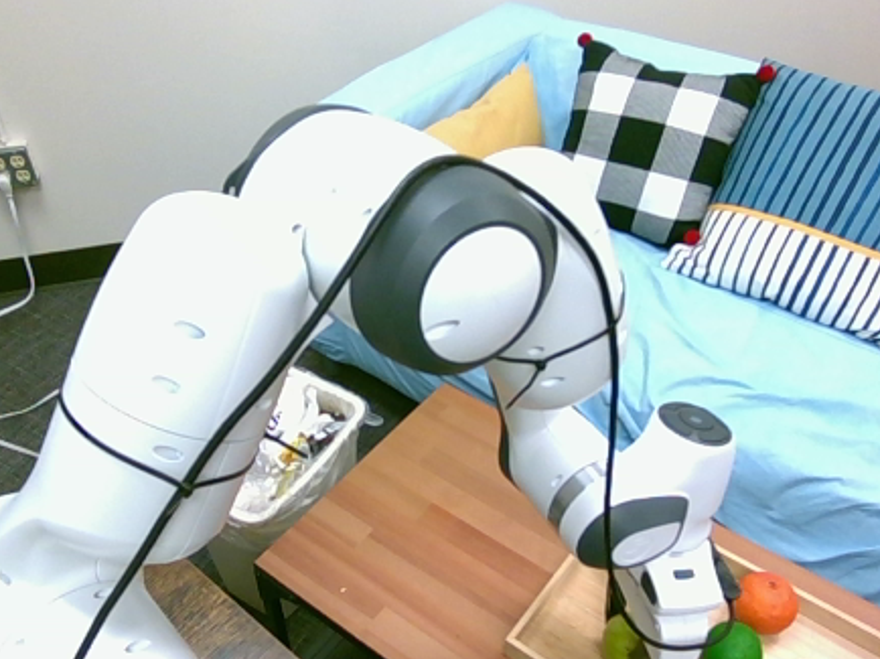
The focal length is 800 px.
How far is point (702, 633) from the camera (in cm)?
76.7
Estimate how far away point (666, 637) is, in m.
0.768
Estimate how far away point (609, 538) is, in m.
0.687
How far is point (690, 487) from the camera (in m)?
0.710
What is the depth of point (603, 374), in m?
0.541
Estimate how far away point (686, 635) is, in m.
0.766
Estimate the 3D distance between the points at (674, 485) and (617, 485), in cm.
5.3
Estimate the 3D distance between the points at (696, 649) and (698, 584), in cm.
6.9
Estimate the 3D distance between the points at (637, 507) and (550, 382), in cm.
20.4
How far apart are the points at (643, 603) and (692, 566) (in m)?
0.084
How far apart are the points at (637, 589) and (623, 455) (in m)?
0.208
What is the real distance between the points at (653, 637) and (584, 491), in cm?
21.3
